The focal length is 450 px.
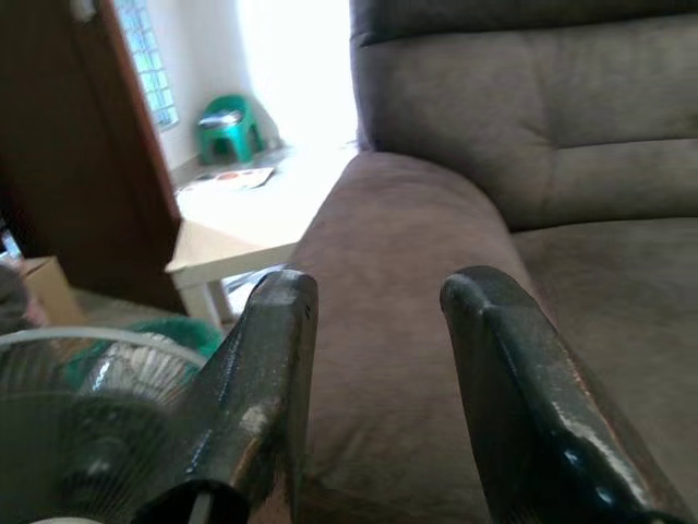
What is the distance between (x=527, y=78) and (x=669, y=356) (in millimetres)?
477

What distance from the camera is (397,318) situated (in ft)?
1.044

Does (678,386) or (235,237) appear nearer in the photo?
(678,386)

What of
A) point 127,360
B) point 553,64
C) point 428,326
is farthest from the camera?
point 553,64

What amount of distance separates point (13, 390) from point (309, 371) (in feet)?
1.435

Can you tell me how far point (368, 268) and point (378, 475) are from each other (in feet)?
0.552

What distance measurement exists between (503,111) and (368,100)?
227mm

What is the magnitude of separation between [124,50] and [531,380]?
3.907ft

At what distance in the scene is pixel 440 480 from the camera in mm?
260

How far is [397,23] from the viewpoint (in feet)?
2.429

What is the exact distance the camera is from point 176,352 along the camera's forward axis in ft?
1.406

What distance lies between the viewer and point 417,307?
331mm

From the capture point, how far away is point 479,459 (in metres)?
0.081

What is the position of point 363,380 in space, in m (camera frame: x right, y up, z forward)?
(0.007, -0.077, 0.276)

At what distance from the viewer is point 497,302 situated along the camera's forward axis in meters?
0.079

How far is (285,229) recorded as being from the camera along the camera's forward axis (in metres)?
1.013

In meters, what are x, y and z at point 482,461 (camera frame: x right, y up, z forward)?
(0.024, -0.037, 0.079)

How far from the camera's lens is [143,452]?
437 mm

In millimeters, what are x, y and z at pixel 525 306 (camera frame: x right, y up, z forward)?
(30, -9, 77)

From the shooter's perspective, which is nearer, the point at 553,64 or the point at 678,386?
the point at 678,386

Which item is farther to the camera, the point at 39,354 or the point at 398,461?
the point at 39,354

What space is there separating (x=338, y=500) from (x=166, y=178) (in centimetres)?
104.4

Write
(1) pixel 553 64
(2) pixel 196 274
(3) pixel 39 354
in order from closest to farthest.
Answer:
1. (3) pixel 39 354
2. (1) pixel 553 64
3. (2) pixel 196 274
